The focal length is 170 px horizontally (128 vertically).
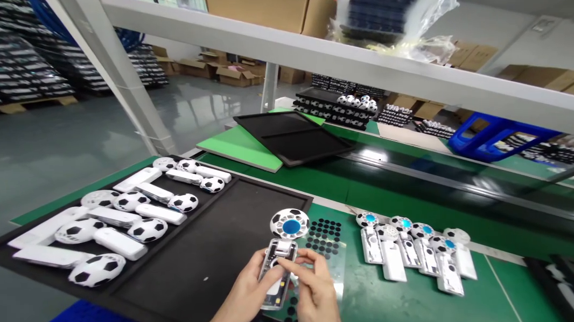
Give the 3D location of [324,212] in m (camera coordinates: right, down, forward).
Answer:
(0.120, 0.221, 0.514)

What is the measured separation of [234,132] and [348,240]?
74.4 cm

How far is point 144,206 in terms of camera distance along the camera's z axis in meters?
0.44

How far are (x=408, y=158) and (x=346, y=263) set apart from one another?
1132 mm

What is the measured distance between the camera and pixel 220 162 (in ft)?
2.34

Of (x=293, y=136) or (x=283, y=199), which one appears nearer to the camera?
(x=283, y=199)

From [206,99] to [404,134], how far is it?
5.04 m

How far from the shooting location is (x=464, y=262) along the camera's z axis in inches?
15.55

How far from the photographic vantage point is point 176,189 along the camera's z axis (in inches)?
21.20

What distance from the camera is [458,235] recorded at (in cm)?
44.6

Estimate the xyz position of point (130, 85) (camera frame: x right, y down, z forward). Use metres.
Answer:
(-0.364, -0.232, 0.451)

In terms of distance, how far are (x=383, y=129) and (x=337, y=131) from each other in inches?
15.21

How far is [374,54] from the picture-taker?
0.852ft

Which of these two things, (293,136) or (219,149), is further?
(293,136)

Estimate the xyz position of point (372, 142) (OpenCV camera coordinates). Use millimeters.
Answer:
(635, -182, 1198)

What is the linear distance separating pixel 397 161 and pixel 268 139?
3.442ft

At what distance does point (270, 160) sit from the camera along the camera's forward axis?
682mm

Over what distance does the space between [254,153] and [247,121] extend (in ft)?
0.93

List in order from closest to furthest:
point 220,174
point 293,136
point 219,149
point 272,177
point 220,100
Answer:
point 220,174
point 272,177
point 219,149
point 293,136
point 220,100

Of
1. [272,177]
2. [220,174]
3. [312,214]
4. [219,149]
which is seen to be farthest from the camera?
[219,149]

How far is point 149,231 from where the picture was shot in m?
0.38

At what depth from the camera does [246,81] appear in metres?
3.54

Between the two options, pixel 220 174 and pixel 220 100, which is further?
pixel 220 100
